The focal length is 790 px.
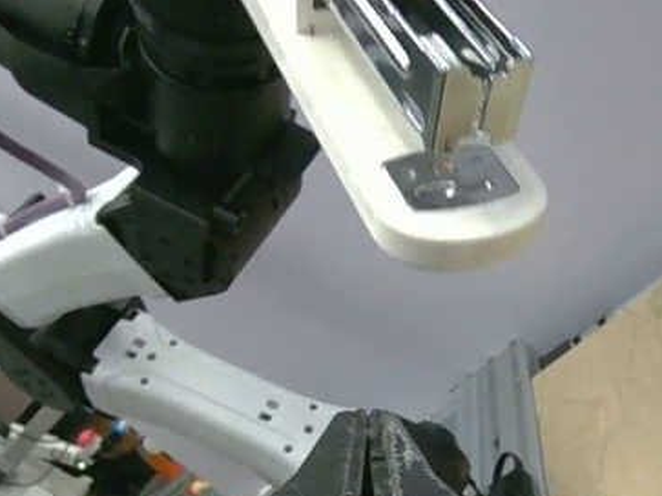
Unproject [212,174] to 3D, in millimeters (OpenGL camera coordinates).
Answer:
(-47, 29, -328)

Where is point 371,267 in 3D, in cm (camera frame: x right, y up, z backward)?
(4.0, -2.0, -76.7)

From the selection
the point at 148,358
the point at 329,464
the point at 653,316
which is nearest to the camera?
the point at 329,464

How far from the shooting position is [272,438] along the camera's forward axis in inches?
19.54

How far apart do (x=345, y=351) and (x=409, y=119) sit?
2.298ft

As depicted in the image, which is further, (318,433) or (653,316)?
(653,316)

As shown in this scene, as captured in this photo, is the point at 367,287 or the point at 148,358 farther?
the point at 367,287

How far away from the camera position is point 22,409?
4.101 ft

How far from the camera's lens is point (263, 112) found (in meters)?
0.304

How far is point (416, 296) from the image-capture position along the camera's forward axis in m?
0.776

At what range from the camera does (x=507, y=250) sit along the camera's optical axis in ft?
0.395

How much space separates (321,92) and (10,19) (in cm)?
22.1

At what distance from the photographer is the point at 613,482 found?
532 mm

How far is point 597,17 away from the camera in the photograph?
0.642m

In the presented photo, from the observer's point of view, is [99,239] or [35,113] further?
[35,113]

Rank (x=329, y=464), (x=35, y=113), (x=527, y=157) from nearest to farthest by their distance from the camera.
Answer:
(x=329, y=464) < (x=527, y=157) < (x=35, y=113)

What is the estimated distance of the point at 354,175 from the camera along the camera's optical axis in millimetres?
127

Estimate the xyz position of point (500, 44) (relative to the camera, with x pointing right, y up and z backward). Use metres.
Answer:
(0.025, 0.029, -0.117)

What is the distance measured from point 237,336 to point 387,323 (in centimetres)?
15.7

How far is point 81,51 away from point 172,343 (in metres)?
0.279

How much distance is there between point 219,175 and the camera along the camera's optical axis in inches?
12.92

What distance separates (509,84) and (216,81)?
0.182 meters

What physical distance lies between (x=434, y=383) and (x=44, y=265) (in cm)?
47.1
